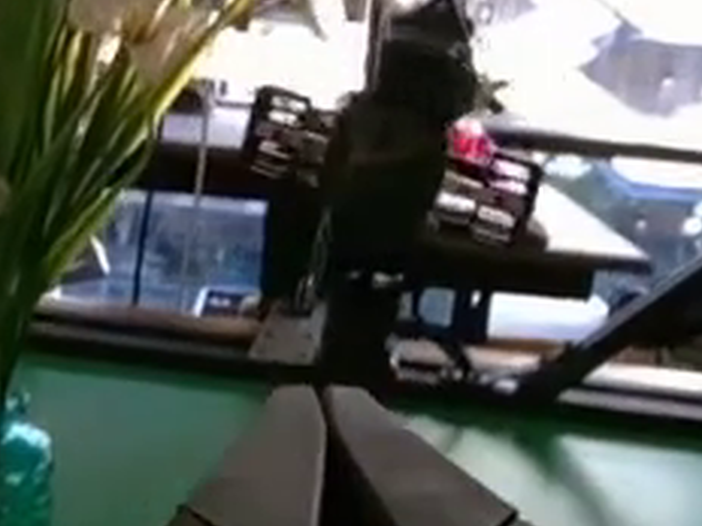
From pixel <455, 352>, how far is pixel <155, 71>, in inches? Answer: ~22.2 inches
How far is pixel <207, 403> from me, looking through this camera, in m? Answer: That's 0.713 metres.
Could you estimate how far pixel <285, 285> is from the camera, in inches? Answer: The depth is 37.2 inches.
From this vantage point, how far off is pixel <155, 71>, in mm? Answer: It's about 285 millimetres away.
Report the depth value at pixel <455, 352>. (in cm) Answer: 81.5 centimetres from the camera.
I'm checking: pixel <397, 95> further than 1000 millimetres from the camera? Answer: No.
